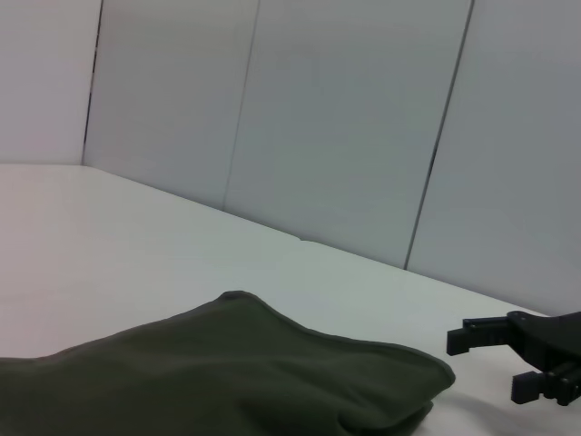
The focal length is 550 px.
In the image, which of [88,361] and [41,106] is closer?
[88,361]

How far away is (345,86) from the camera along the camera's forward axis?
3.000 feet

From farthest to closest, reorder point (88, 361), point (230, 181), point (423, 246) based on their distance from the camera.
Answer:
point (230, 181) → point (423, 246) → point (88, 361)

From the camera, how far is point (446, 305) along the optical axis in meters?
0.736

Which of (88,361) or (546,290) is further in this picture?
(546,290)

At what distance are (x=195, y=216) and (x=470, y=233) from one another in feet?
1.492

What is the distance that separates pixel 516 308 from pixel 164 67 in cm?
76.7

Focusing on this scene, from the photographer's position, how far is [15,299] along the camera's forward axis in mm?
497

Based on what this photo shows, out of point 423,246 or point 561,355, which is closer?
point 561,355

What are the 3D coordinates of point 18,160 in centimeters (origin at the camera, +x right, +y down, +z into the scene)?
(-51.5, -11.9, 108.3)

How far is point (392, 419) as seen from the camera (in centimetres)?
41.8

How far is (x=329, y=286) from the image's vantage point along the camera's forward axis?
0.717 metres

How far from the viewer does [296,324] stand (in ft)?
1.809

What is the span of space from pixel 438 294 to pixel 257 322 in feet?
1.118

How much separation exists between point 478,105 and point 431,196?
0.491 feet

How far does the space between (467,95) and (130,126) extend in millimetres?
671

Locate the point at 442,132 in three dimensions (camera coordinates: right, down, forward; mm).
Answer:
(240, -136, 846)

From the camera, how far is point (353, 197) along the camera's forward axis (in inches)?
36.45

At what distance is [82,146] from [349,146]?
61.2 centimetres

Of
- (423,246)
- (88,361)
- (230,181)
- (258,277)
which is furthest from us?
(230,181)

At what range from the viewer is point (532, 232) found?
31.68 inches

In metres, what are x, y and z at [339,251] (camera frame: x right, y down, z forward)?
(0.092, 0.050, 0.930)

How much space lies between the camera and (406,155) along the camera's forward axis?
876 mm
